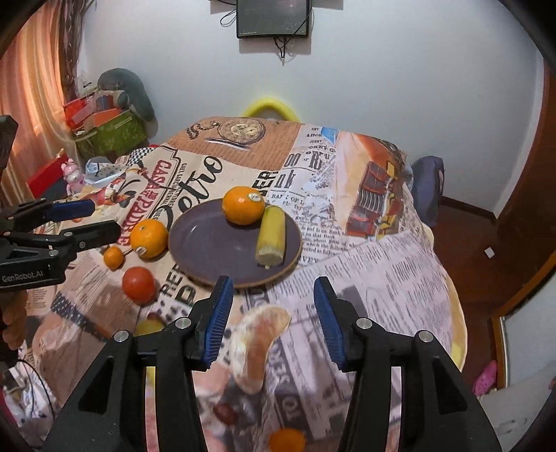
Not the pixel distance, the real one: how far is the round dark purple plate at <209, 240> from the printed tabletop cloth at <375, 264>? 25.2 centimeters
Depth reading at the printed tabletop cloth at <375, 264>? Looks like 28.6 centimeters.
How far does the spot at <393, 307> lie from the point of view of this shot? Somewhere near 24.1 centimeters.
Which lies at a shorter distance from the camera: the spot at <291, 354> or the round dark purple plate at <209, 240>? The spot at <291, 354>.
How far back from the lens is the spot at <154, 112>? Roughly 127.9 centimeters.
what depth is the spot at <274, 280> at 27.5 centimeters, roughly.
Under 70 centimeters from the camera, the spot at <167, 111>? no
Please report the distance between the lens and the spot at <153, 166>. The depth is 44.3 centimeters.
